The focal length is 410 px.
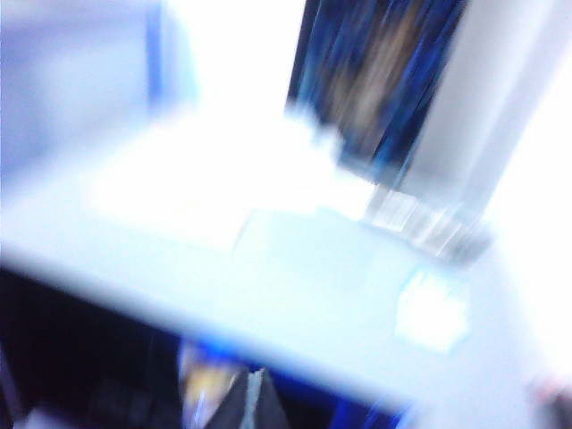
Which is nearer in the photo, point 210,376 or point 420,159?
point 210,376

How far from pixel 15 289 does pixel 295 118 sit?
443 millimetres

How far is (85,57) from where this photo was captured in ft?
1.929

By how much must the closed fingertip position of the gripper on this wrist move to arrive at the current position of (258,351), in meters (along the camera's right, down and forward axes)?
(-0.013, 0.056, 0.179)

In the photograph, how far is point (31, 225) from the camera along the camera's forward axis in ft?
1.103

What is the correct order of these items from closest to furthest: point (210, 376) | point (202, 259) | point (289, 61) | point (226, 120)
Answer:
point (210, 376) < point (202, 259) < point (226, 120) < point (289, 61)

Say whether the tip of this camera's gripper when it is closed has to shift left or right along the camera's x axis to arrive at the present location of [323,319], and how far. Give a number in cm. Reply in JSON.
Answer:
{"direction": "right", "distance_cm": 3.3}

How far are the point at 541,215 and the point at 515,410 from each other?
1.118ft

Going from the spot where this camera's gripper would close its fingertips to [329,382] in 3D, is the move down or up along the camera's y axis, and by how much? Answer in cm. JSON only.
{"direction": "down", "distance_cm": 7.3}

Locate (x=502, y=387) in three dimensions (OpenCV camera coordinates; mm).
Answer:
(147, 121, 284)

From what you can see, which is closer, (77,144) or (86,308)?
(86,308)

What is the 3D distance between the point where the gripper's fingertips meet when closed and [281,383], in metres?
0.179

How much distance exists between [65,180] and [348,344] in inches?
11.97

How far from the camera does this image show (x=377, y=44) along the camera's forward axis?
58.6 centimetres

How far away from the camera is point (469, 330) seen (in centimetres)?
32.3

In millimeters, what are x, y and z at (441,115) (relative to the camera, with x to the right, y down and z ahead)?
(254, -165, 693)

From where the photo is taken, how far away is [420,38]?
0.568 meters

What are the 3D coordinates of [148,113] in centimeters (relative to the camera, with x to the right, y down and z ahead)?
(-27.0, -19.0, 77.5)

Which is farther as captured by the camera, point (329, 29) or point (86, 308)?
point (329, 29)

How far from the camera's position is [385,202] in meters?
0.451

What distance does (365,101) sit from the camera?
60.9cm

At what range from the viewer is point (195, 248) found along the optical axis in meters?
0.346

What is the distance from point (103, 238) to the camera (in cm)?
33.8

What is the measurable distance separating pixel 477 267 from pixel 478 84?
1.264 feet

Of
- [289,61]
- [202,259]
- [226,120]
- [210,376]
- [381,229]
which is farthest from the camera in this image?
[289,61]

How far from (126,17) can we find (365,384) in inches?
24.87

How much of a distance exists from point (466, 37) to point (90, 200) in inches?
22.75
